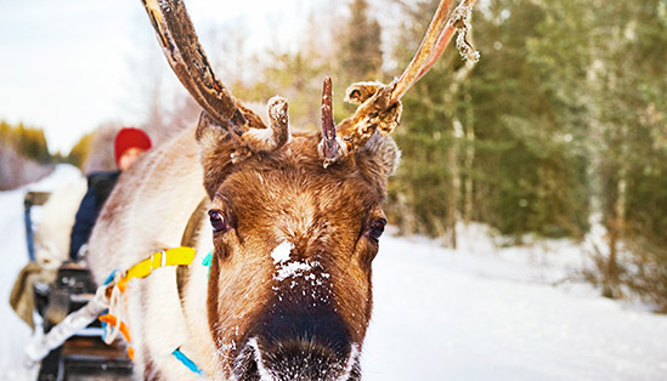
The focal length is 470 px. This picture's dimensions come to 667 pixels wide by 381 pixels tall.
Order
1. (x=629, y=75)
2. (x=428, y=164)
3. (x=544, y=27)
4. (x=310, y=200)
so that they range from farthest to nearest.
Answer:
(x=428, y=164)
(x=544, y=27)
(x=629, y=75)
(x=310, y=200)

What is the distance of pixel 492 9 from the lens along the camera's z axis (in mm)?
13699

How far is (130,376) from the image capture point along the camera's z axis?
4.45 meters

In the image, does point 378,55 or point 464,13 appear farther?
point 378,55

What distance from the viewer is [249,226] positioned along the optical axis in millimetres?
1742

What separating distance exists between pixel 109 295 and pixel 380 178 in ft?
6.12

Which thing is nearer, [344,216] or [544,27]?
[344,216]

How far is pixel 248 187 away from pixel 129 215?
161cm

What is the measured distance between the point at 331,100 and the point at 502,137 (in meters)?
14.0

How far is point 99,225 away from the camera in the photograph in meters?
3.58

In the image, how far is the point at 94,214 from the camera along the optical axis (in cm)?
420

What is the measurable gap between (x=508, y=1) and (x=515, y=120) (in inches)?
220

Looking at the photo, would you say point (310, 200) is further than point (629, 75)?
No

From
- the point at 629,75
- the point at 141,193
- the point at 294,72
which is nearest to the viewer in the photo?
the point at 141,193

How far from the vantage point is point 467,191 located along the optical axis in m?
13.1

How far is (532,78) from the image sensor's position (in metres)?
14.6

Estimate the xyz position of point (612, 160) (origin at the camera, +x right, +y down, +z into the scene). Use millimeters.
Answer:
(4761, -504, 8393)

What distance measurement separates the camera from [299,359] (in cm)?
137

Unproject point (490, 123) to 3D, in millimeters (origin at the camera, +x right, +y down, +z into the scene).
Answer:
(4693, -2022, 14594)

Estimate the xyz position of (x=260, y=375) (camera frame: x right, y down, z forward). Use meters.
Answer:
(-0.22, 0.55, 1.40)

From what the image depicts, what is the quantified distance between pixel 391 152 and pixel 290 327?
105cm

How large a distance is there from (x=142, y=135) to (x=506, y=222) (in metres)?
12.8

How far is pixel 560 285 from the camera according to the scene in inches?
366
